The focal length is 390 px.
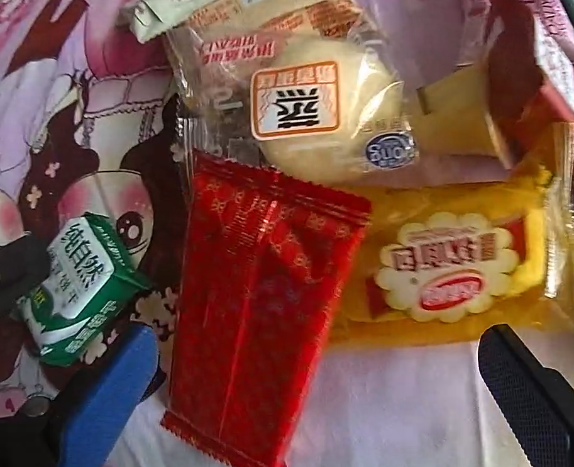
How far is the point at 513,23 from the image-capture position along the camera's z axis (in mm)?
98

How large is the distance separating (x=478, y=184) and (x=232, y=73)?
0.297ft

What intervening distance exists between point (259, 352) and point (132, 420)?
89 mm

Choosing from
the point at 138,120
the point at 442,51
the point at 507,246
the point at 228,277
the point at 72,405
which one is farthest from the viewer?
the point at 138,120

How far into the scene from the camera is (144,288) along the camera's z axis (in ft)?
0.551

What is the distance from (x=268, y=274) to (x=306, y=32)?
0.315 ft

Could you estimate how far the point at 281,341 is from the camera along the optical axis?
0.373 feet

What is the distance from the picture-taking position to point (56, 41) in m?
0.227

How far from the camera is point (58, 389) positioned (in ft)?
0.553

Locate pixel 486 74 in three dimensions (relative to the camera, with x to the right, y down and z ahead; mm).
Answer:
(68, -54, 112)

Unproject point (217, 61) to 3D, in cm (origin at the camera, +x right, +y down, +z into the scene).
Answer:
(-2.6, -6.2, 13.0)

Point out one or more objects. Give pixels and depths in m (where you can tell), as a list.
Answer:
- yellow biscuit pack (452, 265): 0.103 m
- long red pack (258, 303): 0.116 m
- brown-red pack (534, 63): 0.090 m
- green biscuit pack (82, 284): 0.152 m
- clear bun pack (308, 95)

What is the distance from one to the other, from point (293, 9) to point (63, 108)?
0.525ft

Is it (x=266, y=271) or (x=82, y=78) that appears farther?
(x=82, y=78)

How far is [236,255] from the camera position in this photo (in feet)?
0.388

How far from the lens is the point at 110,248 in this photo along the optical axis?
0.537ft

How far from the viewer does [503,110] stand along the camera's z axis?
4.17 inches
